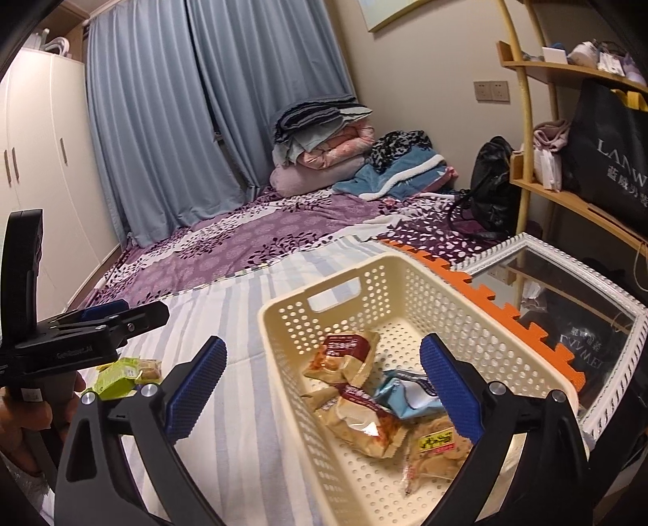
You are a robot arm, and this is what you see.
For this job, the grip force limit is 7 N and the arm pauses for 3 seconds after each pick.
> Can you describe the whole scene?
This is a bedroom with a bed covered in striped and purple patterned fabric, with folded bedding piled near blue curtains. A cream basket of snack packets sits on the bed in front of a black gripper with blue pads, and a hand is visible at the left. There is a white wardrobe on the left, and shelves with bags and a white-framed mirror on the right.
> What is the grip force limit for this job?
The grip force limit is 7 N.
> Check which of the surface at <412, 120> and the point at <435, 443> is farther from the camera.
the surface at <412, 120>
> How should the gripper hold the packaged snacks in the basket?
Gently, without crushing them.
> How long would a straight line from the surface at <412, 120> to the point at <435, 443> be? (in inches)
55.4 inches
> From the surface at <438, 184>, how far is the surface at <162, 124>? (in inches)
63.4 inches
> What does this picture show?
A gripper with blue pads is held over a bed where a cream plastic basket holds several packaged snacks.
